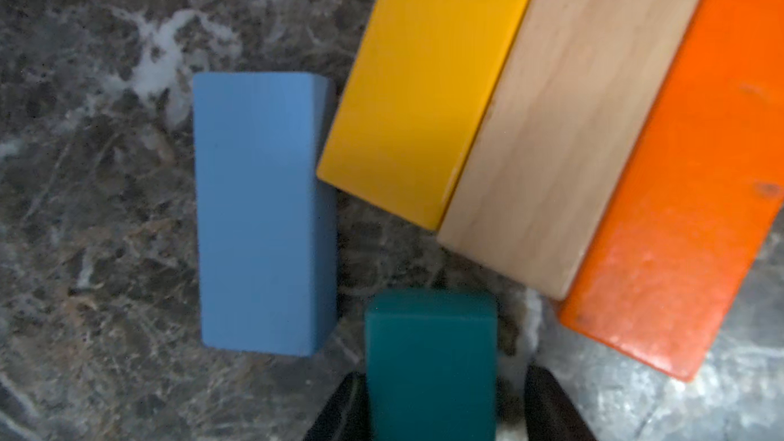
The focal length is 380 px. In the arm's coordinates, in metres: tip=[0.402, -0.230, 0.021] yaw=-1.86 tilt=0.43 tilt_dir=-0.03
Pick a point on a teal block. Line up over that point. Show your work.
Teal block: at (431, 400)
Where the gripper would land: (441, 385)
Offset right in the picture ≈ 0.000 m
Offset up in the picture ≈ 0.003 m
Picture right, in the arm's axes = (cos(yaw), sin(yaw)) = (cos(-1.86), sin(-1.86)) = (-0.285, -0.958)
Picture up, in the arm's axes = (-sin(yaw), cos(yaw)) = (0.958, -0.285)
Move = offset right * picture right + offset up * picture up = 0.000 * (-0.285, -0.958) + 0.003 * (0.958, -0.285) = (0.003, -0.001) m
Goal = tip + move = (0.402, -0.230) + (0.003, -0.001) = (0.405, -0.231) m
Length of the move = sqrt(0.003^2 + (-0.001)^2) = 0.003 m
Lined up before moving (within 0.02 m)? 0.003 < 0.02, so yes
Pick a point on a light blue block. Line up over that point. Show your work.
Light blue block: at (260, 211)
Where the gripper would land: (441, 385)
Offset right in the picture ≈ -0.039 m
Offset up in the picture ≈ 0.043 m
Picture right, in the arm's axes = (cos(yaw), sin(yaw)) = (cos(-1.86), sin(-1.86)) = (-0.285, -0.958)
Picture up, in the arm's axes = (-sin(yaw), cos(yaw)) = (0.958, -0.285)
Move = offset right * picture right + offset up * picture up = -0.039 * (-0.285, -0.958) + 0.043 * (0.958, -0.285) = (0.052, 0.025) m
Goal = tip + move = (0.402, -0.230) + (0.052, 0.025) = (0.454, -0.205) m
Length of the move = sqrt(0.052^2 + 0.025^2) = 0.058 m
Lined up before moving (within 0.02 m)? 0.058 >= 0.02, so no
